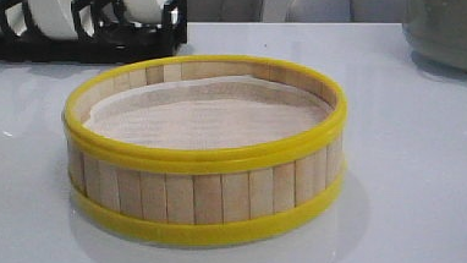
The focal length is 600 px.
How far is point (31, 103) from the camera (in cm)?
65.7
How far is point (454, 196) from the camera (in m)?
0.468
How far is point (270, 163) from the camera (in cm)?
39.0
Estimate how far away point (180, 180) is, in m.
0.384
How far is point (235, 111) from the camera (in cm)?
54.5
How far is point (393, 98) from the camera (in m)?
0.660
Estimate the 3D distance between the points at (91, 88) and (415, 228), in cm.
28.6
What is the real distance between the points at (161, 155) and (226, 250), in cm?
7.7
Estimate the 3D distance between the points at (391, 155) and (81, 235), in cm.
27.1
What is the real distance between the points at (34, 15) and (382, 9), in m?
0.613
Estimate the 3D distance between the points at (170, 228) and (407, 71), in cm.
45.3
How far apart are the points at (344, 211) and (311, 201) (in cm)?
4.2
